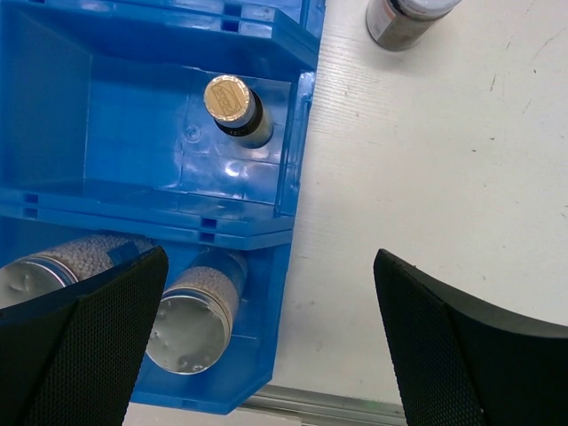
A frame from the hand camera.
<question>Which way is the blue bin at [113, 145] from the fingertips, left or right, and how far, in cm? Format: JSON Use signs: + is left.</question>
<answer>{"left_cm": 17.3}</answer>
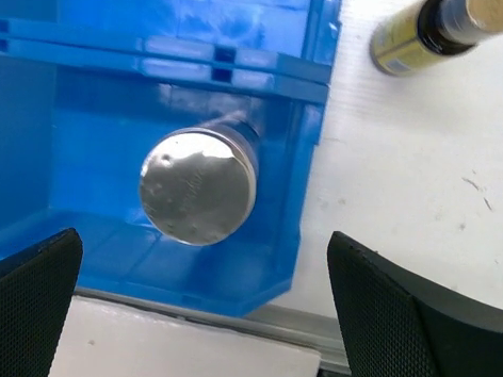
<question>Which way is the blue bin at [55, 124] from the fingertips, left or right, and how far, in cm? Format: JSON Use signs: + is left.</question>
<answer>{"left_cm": 14.0}</answer>
